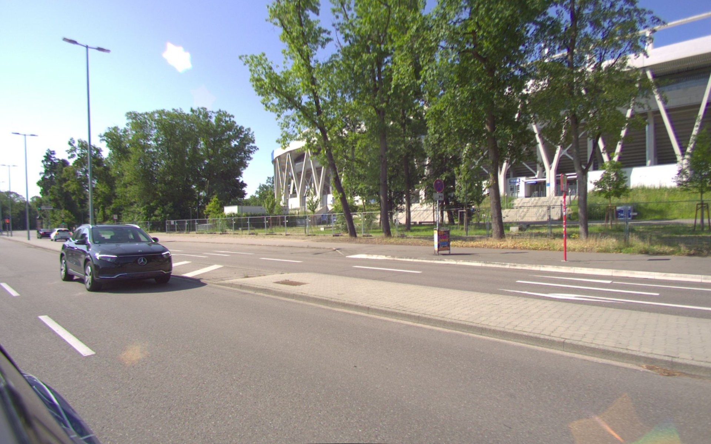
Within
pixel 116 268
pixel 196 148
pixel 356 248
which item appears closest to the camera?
pixel 116 268

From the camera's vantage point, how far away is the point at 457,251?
18.2m

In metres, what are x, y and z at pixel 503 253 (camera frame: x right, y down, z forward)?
(6.87, 1.42, 16.50)

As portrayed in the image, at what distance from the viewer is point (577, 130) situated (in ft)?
57.0

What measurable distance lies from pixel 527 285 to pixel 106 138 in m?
82.1

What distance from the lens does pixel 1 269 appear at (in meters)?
14.1

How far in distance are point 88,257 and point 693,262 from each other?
1816 centimetres

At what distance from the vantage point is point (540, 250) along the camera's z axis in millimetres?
17220

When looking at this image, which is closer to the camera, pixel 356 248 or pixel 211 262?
pixel 211 262

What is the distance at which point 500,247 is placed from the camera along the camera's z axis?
18583 millimetres

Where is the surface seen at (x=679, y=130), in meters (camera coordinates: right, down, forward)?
(52.13, -13.95, 58.45)

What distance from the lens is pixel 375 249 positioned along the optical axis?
20.6 meters

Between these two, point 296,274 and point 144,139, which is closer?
point 296,274

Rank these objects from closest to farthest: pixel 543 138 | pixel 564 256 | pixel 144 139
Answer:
pixel 564 256 < pixel 543 138 < pixel 144 139

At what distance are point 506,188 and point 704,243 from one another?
166 feet

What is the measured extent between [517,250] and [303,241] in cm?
1687

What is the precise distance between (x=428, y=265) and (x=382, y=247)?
7.79 meters

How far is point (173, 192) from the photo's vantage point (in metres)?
69.1

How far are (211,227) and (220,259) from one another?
147 feet

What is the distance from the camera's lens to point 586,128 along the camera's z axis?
17.9 metres

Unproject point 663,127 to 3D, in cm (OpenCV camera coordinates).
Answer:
(5016, -1448, 5916)

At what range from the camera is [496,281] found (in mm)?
9957

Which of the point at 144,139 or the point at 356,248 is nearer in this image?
the point at 356,248
